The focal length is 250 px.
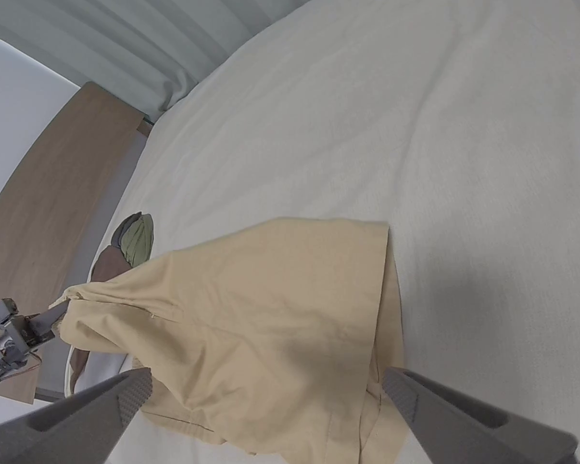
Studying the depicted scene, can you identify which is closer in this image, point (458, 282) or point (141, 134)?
point (458, 282)

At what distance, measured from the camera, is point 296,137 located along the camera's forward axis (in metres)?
0.36

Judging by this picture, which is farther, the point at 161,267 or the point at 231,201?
the point at 231,201

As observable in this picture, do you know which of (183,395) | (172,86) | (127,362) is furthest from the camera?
(172,86)

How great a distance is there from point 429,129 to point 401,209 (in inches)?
3.66

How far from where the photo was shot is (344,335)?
0.17 metres

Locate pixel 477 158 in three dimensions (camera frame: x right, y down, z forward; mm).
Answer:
(161, -63, 183)

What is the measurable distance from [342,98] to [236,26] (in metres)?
0.95

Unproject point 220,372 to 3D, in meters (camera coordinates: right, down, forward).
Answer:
(-0.066, 0.138, 0.218)

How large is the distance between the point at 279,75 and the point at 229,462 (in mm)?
676

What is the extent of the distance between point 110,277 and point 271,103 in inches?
21.15

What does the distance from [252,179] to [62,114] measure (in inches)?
48.45

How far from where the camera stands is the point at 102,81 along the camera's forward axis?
3.164ft

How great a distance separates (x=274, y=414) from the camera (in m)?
0.17

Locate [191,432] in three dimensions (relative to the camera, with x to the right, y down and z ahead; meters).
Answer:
(-0.112, 0.235, 0.226)

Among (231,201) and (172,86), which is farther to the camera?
(172,86)

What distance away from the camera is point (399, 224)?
8.10 inches

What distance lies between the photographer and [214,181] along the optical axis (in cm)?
45.6

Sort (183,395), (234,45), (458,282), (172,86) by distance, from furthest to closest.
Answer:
(172,86)
(234,45)
(183,395)
(458,282)

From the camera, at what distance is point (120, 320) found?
24.6cm

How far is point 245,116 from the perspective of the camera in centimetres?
51.5

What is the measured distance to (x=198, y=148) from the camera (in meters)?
0.60

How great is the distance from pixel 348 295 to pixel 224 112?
2.001 feet
